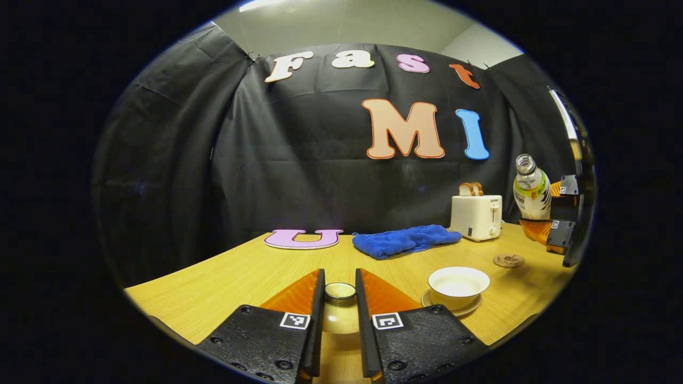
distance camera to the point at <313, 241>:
23.3 in
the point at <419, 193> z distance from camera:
28.3 in
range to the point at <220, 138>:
26.7 in
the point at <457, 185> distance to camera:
27.2 in
